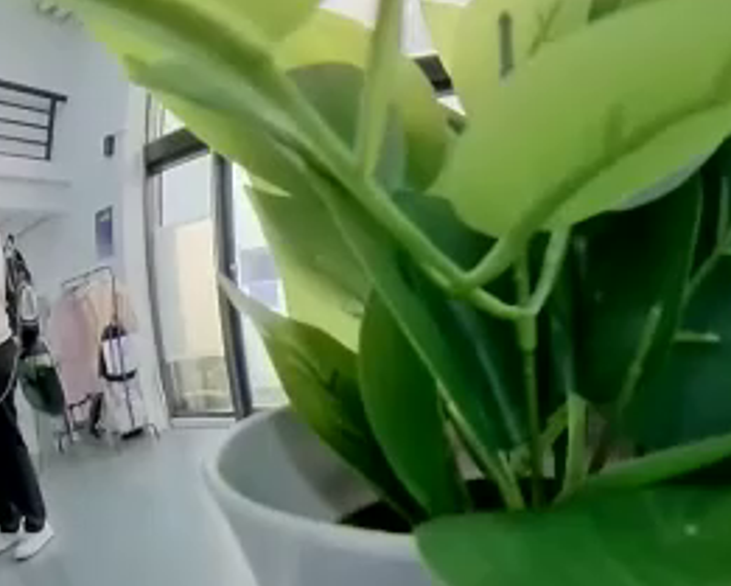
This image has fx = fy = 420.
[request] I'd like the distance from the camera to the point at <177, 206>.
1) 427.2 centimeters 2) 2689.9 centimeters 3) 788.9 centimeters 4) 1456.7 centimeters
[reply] 1
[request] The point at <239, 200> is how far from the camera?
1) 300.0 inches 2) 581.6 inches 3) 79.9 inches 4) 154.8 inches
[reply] 4
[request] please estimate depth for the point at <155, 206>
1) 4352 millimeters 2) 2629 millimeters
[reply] 1
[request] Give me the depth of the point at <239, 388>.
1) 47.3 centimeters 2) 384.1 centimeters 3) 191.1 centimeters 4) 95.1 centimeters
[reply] 2
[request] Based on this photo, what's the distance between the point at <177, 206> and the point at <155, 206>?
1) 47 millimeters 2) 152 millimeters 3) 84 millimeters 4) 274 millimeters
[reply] 4
